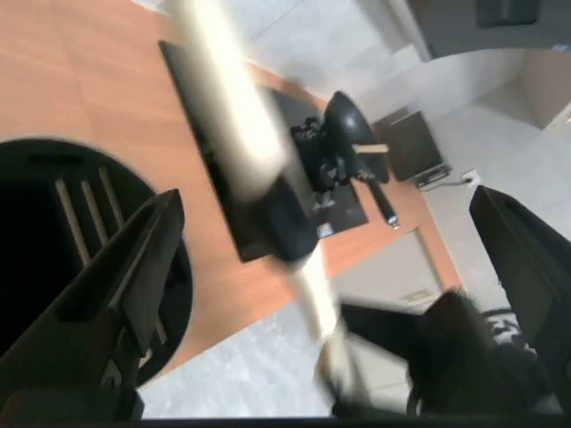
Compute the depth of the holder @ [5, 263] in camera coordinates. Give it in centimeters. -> about 16.6 cm
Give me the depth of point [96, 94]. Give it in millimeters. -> about 518 mm
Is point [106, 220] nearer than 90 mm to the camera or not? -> no
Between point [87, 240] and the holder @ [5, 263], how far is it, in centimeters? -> about 4.0 cm
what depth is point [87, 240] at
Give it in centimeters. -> about 20.1 cm
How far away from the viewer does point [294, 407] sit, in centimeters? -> about 163.5 cm
